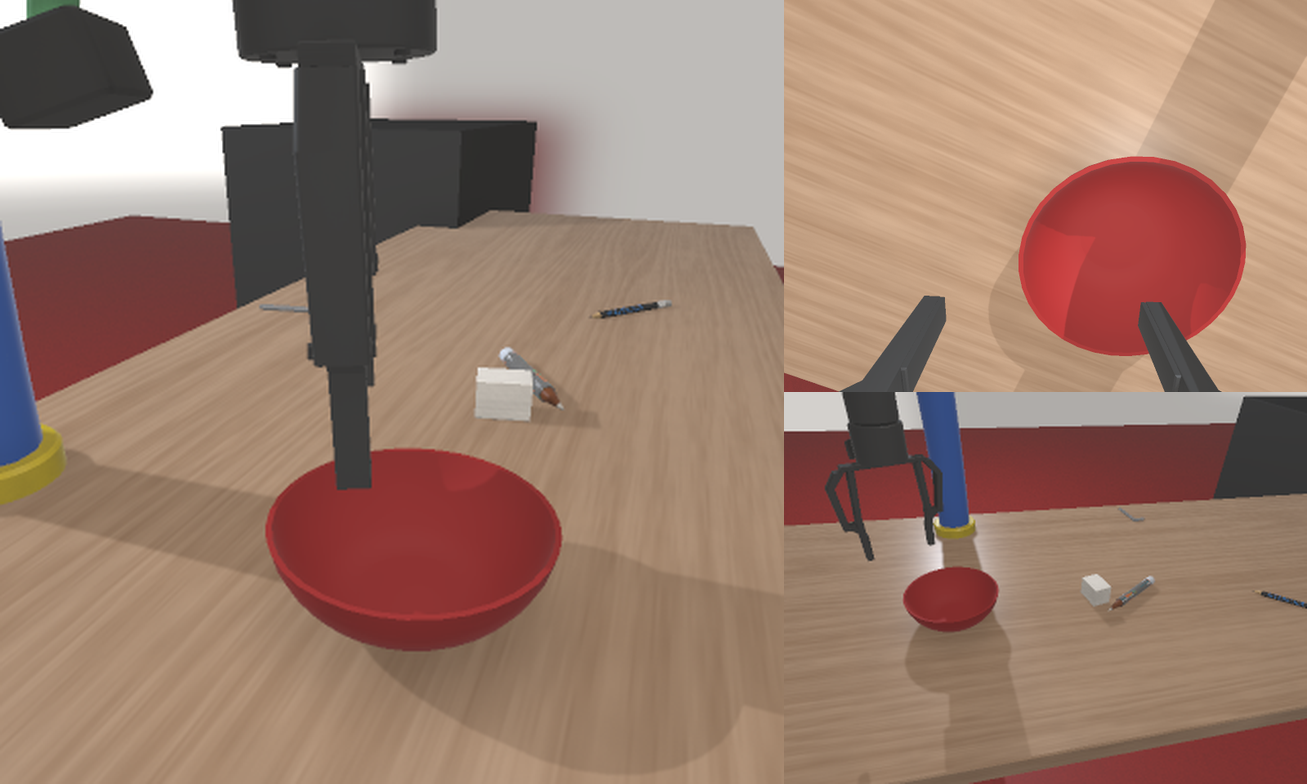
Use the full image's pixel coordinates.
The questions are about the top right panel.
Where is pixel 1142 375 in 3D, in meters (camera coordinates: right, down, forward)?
(0.088, 0.164, 0.292)

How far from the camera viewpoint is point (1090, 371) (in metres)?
0.292

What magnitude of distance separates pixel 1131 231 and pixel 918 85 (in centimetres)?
18.5

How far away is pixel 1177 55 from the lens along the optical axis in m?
0.208

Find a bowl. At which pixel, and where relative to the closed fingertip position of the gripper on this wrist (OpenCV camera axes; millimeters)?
(1130, 252), offset (68, -1, 125)

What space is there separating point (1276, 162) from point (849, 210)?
0.319m

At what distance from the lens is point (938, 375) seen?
11.72 inches

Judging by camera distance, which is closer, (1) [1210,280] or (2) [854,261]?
(1) [1210,280]

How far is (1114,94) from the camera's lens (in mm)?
217

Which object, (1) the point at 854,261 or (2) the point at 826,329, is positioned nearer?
(1) the point at 854,261

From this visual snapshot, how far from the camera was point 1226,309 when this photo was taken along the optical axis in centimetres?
26.7

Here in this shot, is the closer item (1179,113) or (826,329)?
(1179,113)

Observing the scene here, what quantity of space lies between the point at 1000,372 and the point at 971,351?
34 millimetres

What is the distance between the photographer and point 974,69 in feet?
0.703

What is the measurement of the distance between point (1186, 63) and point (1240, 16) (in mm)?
40

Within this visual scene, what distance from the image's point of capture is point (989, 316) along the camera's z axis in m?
0.276

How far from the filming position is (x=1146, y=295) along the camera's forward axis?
0.248m

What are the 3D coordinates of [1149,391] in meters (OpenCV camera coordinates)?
(0.097, 0.182, 0.297)
